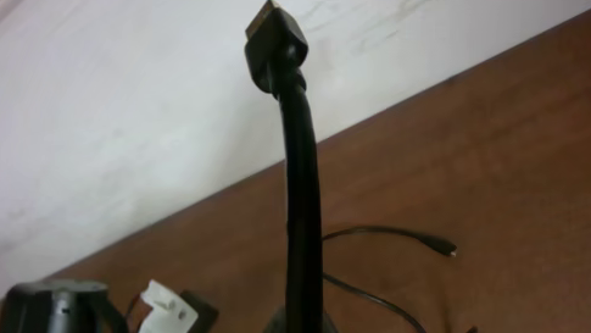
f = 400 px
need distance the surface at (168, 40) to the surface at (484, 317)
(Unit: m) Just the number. 0.424
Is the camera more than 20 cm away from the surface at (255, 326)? yes
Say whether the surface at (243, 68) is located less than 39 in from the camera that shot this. yes
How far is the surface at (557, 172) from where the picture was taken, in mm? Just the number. 403
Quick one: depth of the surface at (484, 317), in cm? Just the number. 38.2
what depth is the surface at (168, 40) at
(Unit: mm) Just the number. 413
